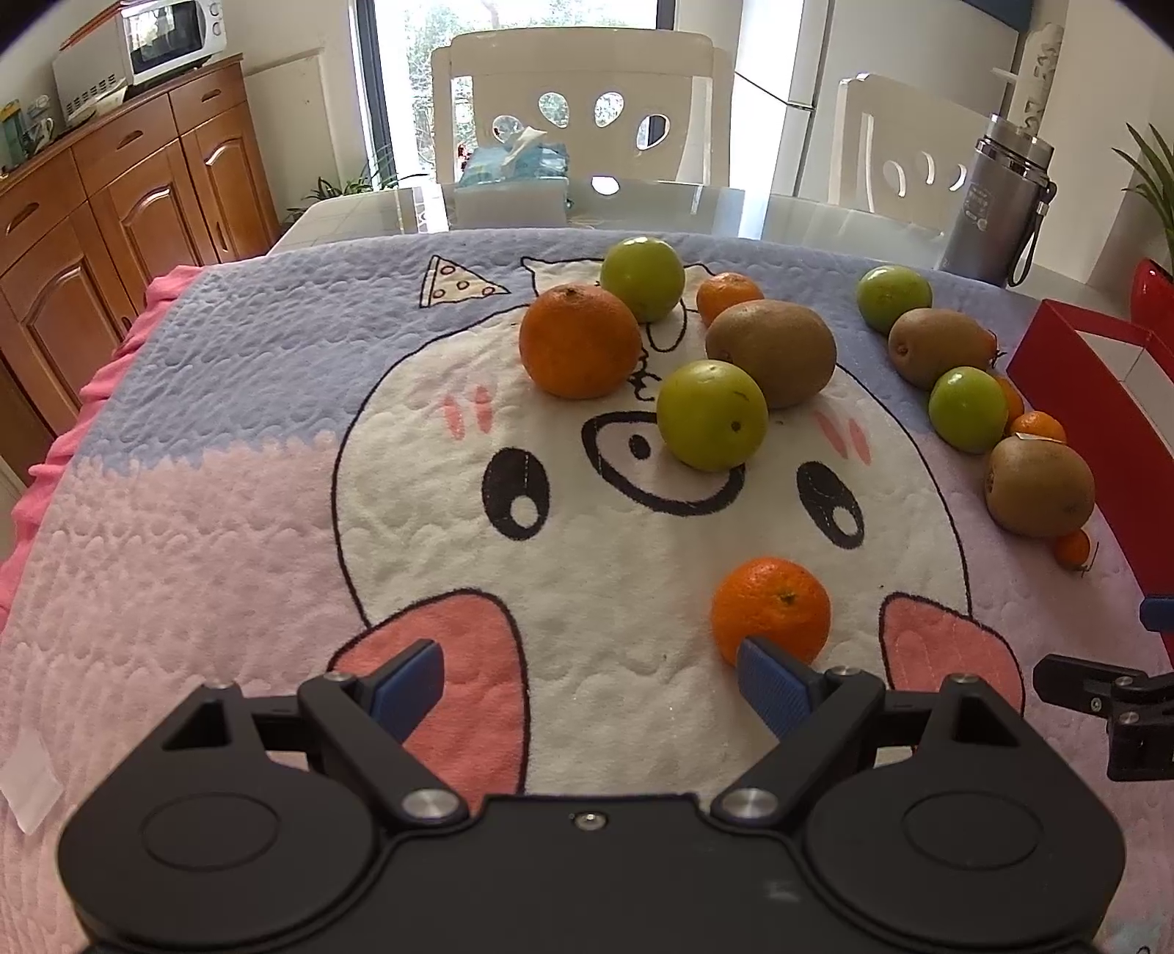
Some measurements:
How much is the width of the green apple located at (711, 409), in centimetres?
About 4.6 centimetres.

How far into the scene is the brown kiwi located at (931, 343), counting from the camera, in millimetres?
About 256 millimetres.

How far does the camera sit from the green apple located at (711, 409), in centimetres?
About 21.1 centimetres.

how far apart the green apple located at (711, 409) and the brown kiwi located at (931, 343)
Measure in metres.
About 0.163 metres.

